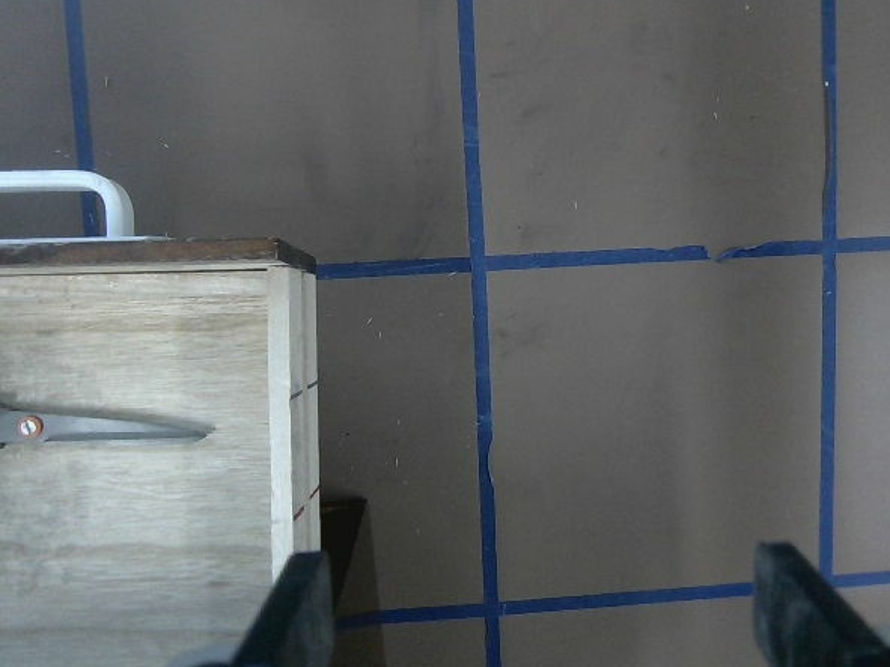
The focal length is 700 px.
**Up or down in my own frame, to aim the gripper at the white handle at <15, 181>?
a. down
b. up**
b.

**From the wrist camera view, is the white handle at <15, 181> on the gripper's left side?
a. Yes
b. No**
a.

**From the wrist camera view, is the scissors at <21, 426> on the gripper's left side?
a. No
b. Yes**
b.

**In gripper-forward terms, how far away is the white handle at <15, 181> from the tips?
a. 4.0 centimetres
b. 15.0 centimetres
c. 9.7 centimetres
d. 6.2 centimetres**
b.

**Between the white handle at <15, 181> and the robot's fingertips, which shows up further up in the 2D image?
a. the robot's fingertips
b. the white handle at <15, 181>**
b.

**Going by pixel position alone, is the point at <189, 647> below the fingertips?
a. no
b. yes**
b.

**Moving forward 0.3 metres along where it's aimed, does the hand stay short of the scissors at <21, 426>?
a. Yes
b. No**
b.

